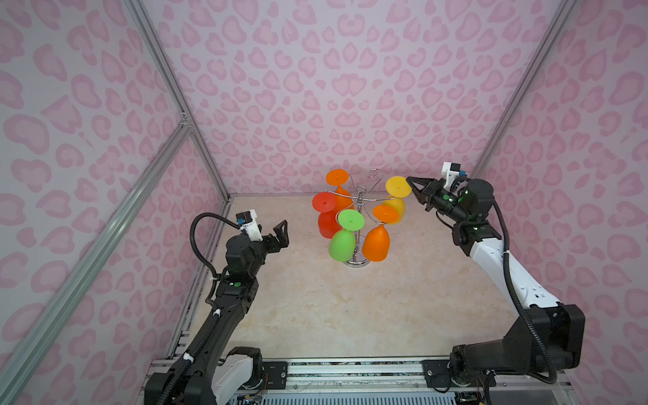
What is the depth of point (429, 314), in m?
0.87
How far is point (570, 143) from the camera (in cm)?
73.6
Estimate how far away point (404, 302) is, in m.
0.89
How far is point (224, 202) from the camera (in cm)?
125.6
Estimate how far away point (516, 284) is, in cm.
47.1
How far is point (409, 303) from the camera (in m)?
0.89
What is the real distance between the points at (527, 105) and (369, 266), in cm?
79.7
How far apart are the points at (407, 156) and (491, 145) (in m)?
0.33
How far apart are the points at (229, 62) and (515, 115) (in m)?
1.02
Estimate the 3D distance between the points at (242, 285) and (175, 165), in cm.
57.5
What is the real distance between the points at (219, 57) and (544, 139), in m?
1.08
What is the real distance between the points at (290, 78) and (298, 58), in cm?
6.8
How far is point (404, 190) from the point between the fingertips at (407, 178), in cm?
4.1
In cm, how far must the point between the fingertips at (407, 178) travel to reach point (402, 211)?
12.8
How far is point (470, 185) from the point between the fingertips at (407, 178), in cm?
18.9
